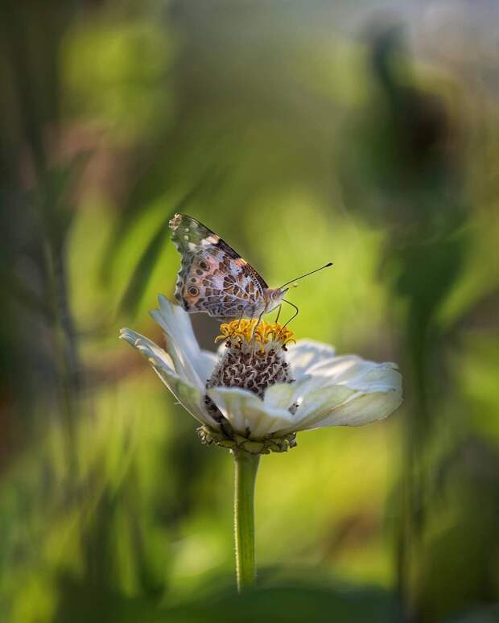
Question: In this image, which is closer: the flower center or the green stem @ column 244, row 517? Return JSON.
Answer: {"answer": "green stem"}

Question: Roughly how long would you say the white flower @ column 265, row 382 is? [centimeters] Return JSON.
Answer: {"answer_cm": 7.1}

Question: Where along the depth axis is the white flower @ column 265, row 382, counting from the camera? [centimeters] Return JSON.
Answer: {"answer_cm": 33.0}

